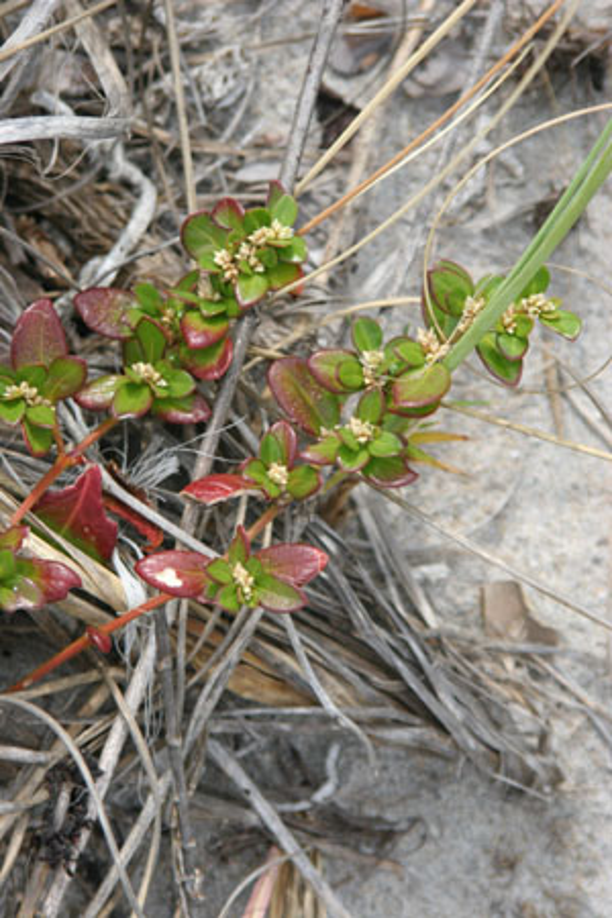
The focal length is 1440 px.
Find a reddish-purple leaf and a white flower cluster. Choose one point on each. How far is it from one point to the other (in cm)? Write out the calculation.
Reddish-purple leaf: pixel (80, 515), depth ≈ 36.3 cm
White flower cluster: pixel (249, 249), depth ≈ 37.4 cm
Difference in the image plane ≈ 8.1 cm
Depth difference = 37.4 - 36.3 = 1.1 cm
Distance = sqrt(difference in the image plane^2 + depth difference^2) = sqrt(8.1^2 + 1.1^2) = 8.2 cm
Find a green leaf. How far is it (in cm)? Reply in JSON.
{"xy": [302, 396], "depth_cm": 38.0}
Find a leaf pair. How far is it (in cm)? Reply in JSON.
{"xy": [237, 574], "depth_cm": 35.4}
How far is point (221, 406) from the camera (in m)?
0.387
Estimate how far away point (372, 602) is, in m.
0.416
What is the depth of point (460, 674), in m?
0.422
